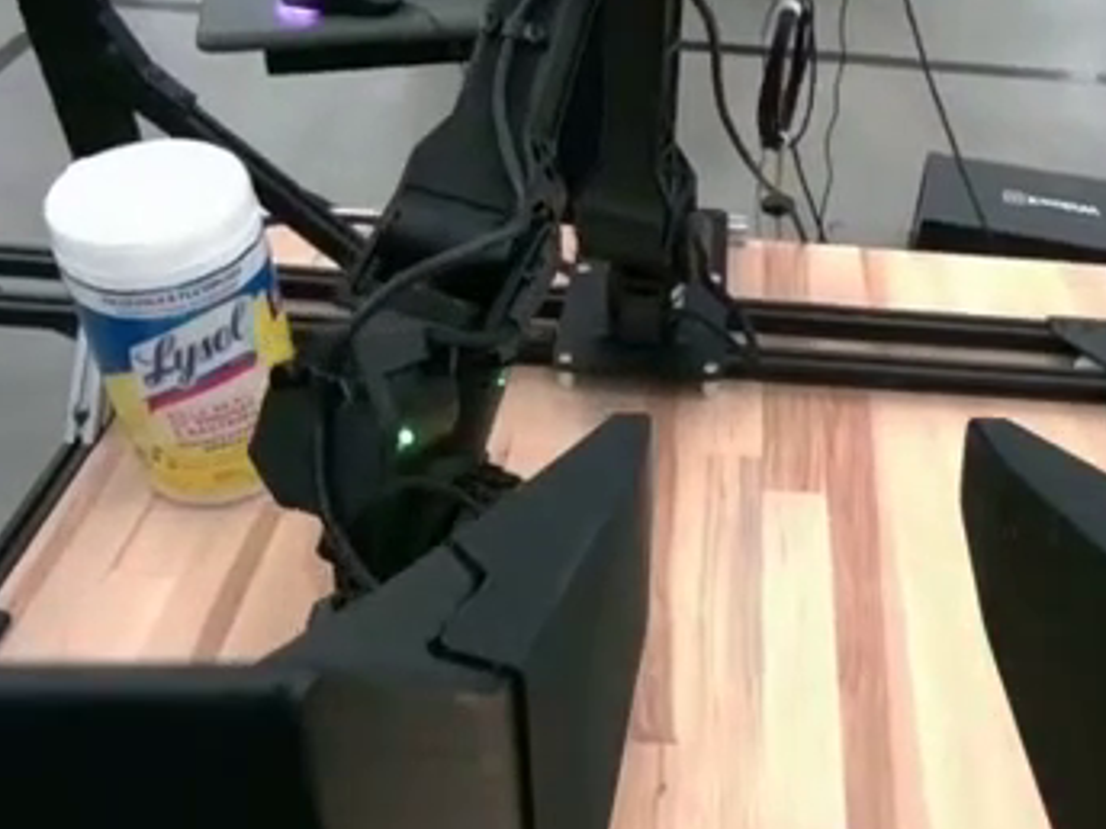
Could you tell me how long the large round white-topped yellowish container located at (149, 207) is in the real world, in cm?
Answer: 22.7 cm.
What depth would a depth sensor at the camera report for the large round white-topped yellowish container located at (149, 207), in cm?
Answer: 56.1 cm.
